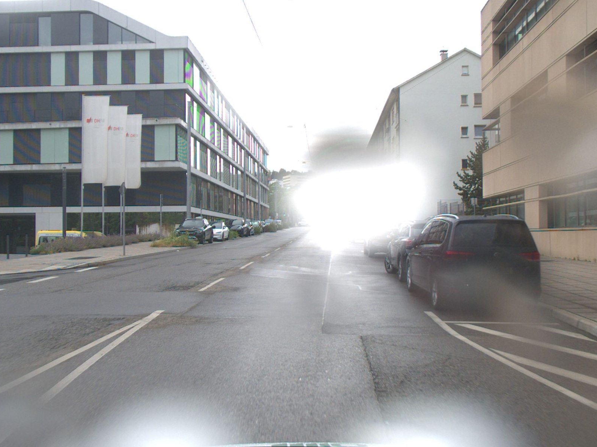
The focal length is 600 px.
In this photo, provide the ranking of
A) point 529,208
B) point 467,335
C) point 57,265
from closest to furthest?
point 467,335, point 57,265, point 529,208

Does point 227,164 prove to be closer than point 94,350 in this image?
No

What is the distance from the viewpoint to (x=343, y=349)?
24.0 ft

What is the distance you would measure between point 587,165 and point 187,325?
16300mm

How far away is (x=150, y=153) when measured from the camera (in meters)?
53.0

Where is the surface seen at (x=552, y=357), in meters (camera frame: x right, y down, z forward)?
(2.88, 1.45, 6.90)

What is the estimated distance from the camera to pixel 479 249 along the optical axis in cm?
1006

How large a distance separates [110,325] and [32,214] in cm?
5211

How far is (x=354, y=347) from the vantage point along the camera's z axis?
7363 mm

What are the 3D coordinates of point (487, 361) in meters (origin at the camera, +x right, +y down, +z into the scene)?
(2.12, 1.48, 6.83)

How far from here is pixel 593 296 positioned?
11.3m

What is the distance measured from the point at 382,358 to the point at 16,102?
191 ft

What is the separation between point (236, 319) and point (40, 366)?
3.58 metres

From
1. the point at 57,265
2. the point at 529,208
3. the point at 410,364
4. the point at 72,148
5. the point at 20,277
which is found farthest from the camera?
the point at 72,148

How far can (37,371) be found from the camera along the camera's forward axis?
6.19 metres

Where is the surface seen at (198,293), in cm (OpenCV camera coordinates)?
(-215, 144, 1287)

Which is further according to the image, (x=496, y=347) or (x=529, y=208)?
(x=529, y=208)

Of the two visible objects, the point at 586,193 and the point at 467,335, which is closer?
the point at 467,335

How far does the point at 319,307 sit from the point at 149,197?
154ft

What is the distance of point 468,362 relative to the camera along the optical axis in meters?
6.73

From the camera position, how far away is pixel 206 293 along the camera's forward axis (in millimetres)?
12855

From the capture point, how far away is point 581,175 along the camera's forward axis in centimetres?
2138

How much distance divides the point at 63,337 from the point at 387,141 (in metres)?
59.7
